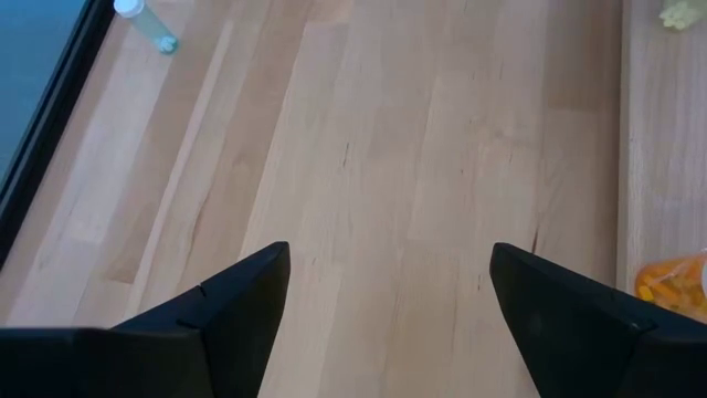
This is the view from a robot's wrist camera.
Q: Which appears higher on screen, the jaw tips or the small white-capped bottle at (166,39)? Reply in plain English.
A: The small white-capped bottle at (166,39) is higher in the picture.
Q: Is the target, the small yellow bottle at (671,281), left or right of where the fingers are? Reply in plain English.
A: To center on the small yellow bottle at (671,281), the arm must translate right.
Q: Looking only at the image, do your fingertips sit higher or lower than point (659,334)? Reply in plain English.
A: The fingertips are higher in the image.
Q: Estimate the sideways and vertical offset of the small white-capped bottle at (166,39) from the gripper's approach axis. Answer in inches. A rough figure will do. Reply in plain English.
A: The sideways and vertical offset from the gripper's axis to the small white-capped bottle at (166,39) is 8 inches to the left and 4 inches up.
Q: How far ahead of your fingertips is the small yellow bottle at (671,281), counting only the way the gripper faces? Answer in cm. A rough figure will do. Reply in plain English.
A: Depth-wise, along the approach, the small yellow bottle at (671,281) lies in front of the fingers by 9 centimeters.
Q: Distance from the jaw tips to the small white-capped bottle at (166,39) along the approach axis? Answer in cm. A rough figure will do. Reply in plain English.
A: Along the tool axis, the small white-capped bottle at (166,39) sits beyond the tool tip by 32 centimeters.
